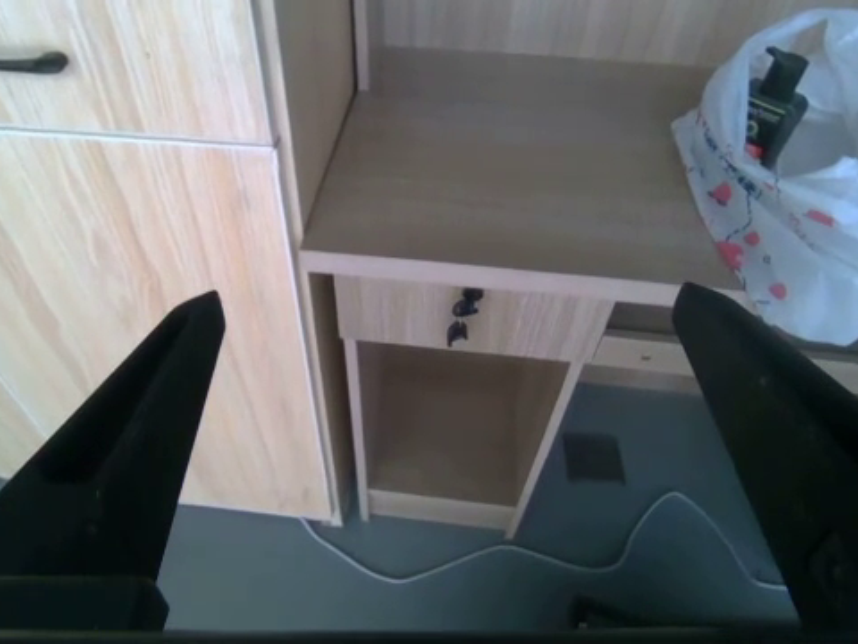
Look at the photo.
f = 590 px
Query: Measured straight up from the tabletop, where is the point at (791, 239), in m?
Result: ~0.056 m.
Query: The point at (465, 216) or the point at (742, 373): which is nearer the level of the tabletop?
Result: The point at (465, 216).
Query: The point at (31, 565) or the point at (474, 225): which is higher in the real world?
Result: The point at (31, 565).
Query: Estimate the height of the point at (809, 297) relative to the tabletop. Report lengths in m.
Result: ~0.027 m.
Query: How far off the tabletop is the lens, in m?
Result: ~0.399 m.
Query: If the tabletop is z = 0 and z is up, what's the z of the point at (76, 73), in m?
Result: ~0.165 m.
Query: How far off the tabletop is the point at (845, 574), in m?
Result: ~0.318 m.
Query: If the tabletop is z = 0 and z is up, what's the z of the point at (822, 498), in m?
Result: ~0.321 m.
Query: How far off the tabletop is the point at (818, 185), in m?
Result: ~0.106 m.
